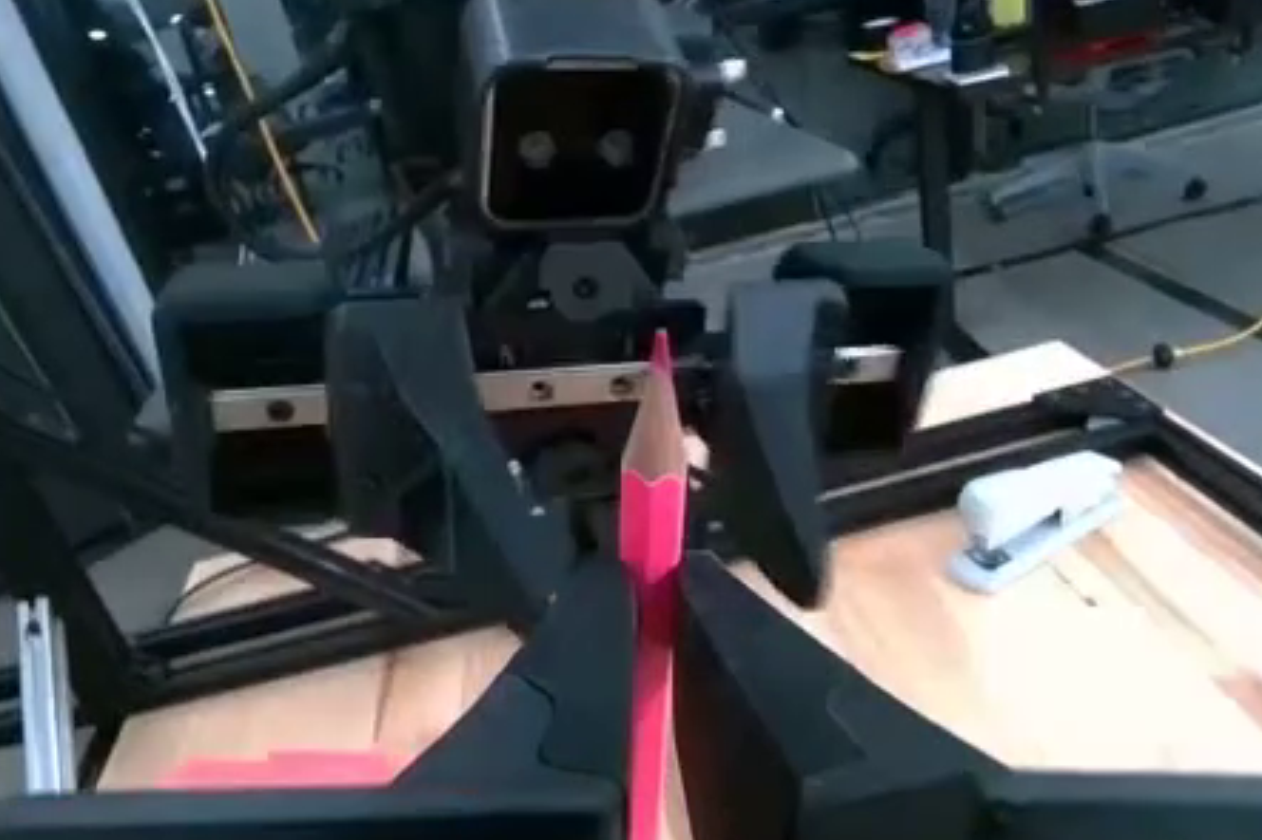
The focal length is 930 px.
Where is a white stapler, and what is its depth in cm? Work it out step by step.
Pixel: (1029, 508)
Edge pixels: (958, 553), (1107, 458)
Size in the image = sqrt((1107 - 958)^2 + (553 - 458)^2) = 177 px
Actual size ≈ 11.3 cm
Distance = focal length * actual size / size in the image = 930 * 11.3 / 177 = 59.4 cm
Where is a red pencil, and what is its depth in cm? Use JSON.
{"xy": [650, 522], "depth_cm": 9.9}
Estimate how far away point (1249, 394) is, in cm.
216.1
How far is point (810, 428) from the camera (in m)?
0.17
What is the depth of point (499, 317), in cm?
20.3
